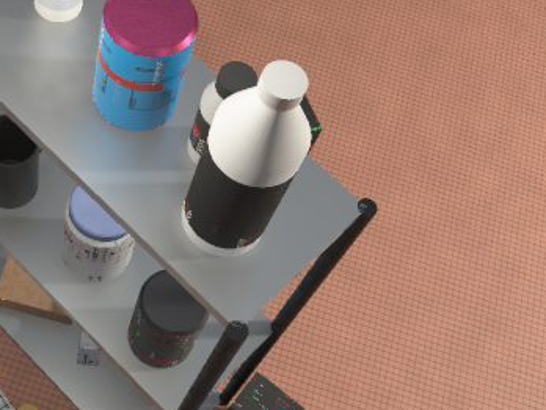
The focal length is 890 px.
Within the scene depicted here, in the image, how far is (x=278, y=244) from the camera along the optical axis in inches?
28.94

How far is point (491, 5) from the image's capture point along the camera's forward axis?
1782 mm

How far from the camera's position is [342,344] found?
1.37 meters

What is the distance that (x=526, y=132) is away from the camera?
5.422ft

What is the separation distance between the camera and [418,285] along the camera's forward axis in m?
1.45

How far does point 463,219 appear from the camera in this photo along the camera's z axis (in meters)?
1.53

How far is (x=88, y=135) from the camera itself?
2.423 ft

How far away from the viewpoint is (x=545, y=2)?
71.61 inches
